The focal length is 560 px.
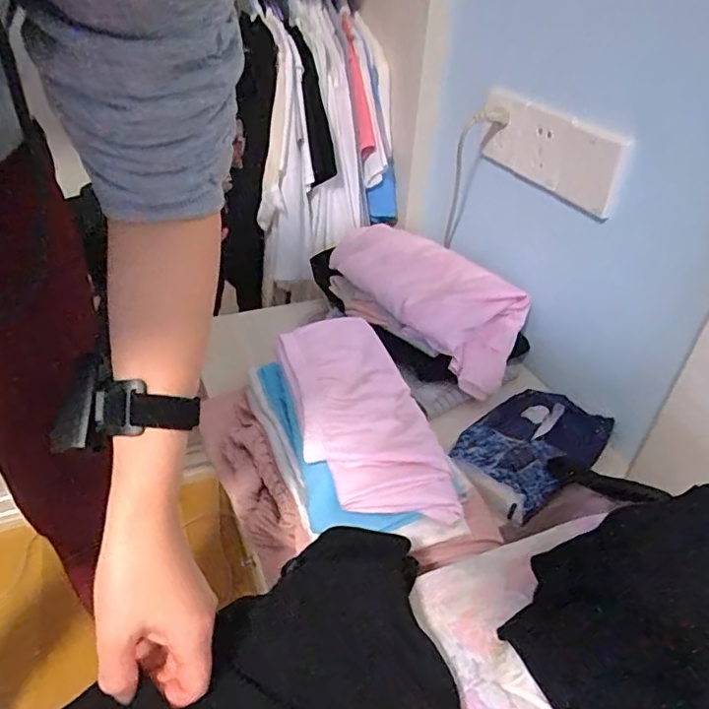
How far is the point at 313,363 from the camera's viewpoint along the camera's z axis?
632 millimetres

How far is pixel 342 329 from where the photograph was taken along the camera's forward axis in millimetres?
681

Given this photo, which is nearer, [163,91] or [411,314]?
[163,91]

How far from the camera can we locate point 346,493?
1.686 ft

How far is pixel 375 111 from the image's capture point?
0.884 metres

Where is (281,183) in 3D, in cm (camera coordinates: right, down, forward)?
(-11.9, -27.6, 90.0)

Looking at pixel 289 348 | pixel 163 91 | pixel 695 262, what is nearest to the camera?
pixel 163 91

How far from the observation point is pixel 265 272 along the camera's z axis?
102.3cm

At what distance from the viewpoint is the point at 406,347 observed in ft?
2.507

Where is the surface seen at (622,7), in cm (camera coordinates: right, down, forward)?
(25.8, -33.3, 53.5)

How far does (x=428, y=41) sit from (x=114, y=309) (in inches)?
25.60

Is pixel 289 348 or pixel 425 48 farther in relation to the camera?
pixel 425 48

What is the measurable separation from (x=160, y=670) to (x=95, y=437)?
15.7cm

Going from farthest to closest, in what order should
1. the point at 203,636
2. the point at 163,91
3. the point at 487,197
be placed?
the point at 487,197, the point at 203,636, the point at 163,91

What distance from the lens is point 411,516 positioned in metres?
0.516

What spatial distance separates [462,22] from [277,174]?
0.346 m

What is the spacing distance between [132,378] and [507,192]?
594 mm

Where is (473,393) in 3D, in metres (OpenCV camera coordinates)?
(0.152, 0.050, 0.716)

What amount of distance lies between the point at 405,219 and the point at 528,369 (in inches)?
13.48

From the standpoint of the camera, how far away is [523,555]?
46.2cm

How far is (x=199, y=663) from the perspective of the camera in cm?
33.9

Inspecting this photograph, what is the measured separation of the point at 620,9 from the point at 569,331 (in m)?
0.357

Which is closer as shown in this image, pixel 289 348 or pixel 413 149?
pixel 289 348
